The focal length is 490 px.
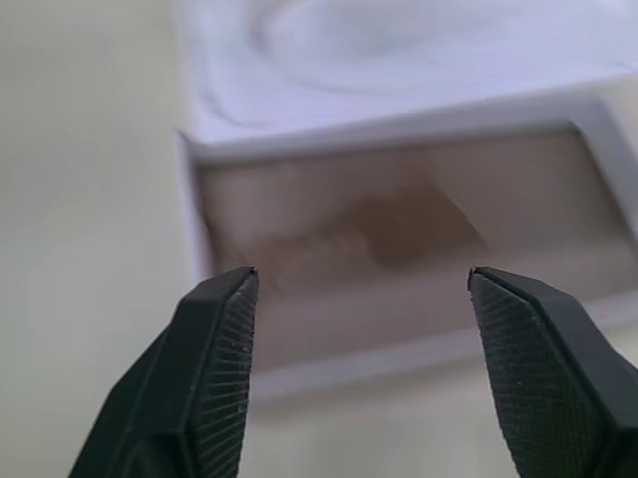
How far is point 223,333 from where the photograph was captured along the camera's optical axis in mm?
70

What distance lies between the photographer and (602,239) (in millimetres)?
216

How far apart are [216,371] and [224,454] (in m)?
0.013

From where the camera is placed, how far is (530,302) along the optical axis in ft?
0.243

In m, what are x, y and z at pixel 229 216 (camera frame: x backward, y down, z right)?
(-0.201, -0.009, -0.037)

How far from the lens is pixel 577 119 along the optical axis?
9.48 inches

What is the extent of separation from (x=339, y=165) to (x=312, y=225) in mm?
32

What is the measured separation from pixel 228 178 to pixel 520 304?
0.154 metres

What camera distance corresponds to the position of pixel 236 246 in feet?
0.638

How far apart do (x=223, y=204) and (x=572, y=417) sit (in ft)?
0.536

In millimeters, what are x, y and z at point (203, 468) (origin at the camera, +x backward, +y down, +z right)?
(-60, 29, -14)

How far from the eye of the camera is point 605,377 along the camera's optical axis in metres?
0.060

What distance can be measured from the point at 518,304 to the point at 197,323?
0.050 metres

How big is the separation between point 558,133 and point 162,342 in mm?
227

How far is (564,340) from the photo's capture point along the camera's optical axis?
0.065 meters

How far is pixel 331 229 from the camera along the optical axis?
203 mm

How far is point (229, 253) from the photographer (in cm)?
19.2

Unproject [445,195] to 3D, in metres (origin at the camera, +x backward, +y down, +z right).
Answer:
(-0.216, -0.019, 0.056)
